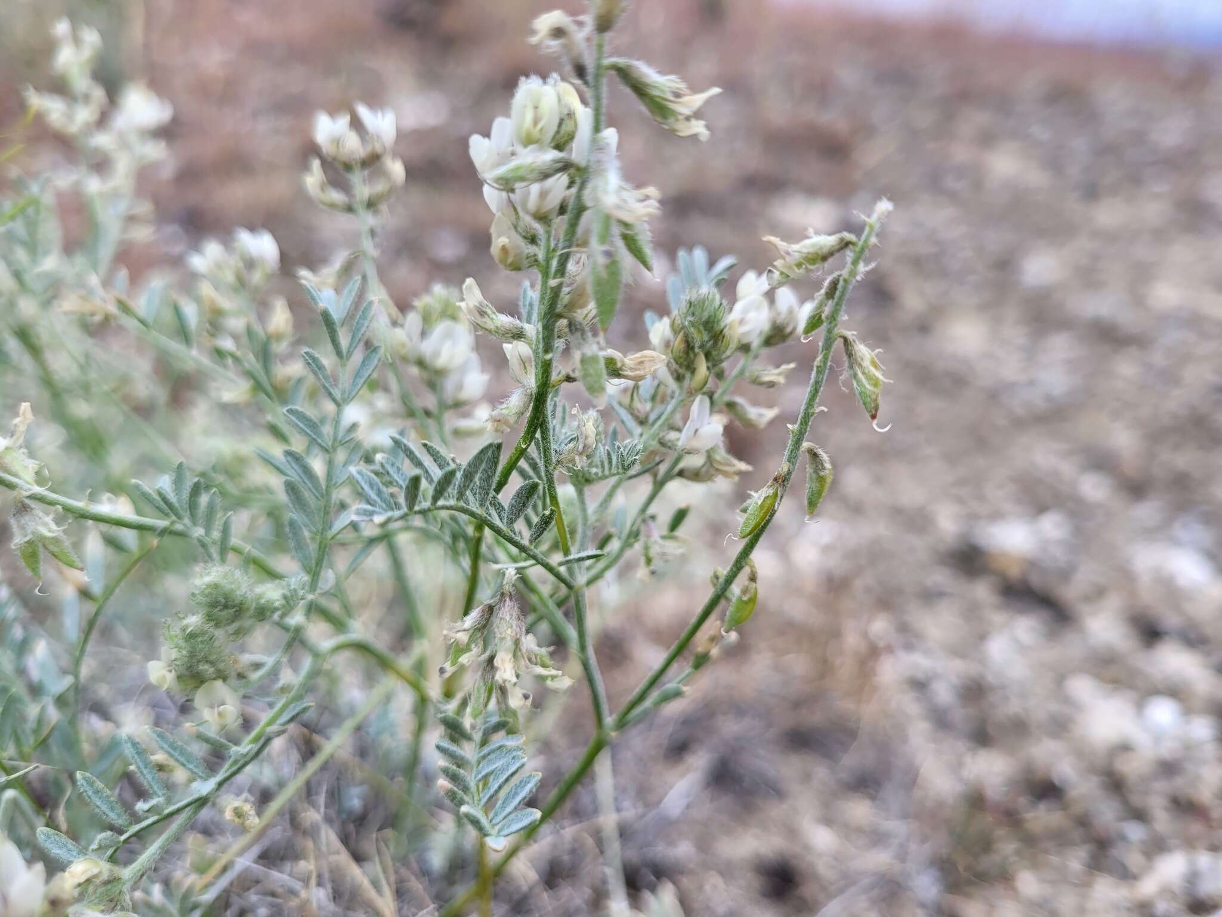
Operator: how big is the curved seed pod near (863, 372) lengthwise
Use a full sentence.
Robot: The physical length of the curved seed pod near (863, 372) comes to roughly 10 mm.
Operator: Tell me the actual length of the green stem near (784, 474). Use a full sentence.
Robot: End to end, the green stem near (784, 474) spans about 64 mm.
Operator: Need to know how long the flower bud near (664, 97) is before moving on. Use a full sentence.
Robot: A ruler laid along the flower bud near (664, 97) would read about 12 mm.
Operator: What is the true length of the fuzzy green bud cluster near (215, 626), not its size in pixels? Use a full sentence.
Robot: Taking its longest dimension, the fuzzy green bud cluster near (215, 626) measures about 17 mm.
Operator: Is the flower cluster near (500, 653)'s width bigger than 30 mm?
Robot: No.
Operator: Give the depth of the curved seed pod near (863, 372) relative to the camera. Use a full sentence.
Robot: The camera is separated from the curved seed pod near (863, 372) by 121 mm.
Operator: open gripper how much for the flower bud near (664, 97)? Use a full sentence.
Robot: Edge to edge, the flower bud near (664, 97) spans 5 mm.
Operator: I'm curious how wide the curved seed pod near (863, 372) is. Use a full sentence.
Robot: From the image, the width of the curved seed pod near (863, 372) is estimated at 4 mm.
